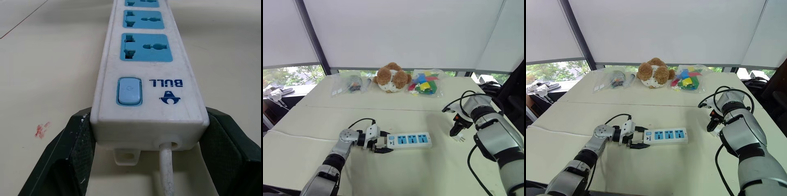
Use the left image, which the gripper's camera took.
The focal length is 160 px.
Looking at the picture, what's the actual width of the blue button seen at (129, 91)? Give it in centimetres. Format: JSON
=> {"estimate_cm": 1.1}
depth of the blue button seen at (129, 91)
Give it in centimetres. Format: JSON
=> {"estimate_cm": 8.1}
